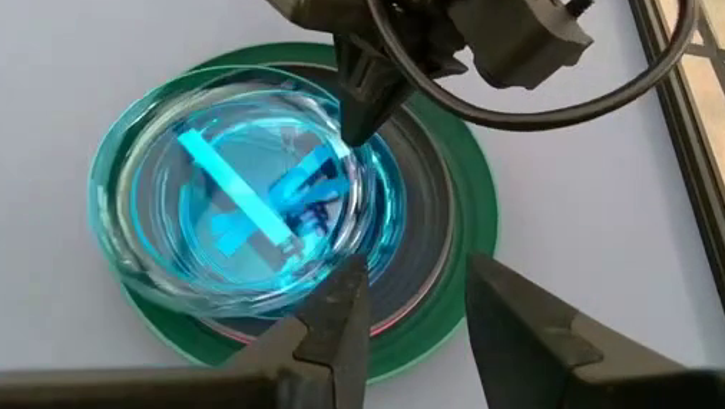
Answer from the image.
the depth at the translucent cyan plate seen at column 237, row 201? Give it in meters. 0.304 meters.
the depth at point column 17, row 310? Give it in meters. 0.279 meters.
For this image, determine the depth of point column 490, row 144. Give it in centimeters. 39.7 centimeters.
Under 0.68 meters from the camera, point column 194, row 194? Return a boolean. True
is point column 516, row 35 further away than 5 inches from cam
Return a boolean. True
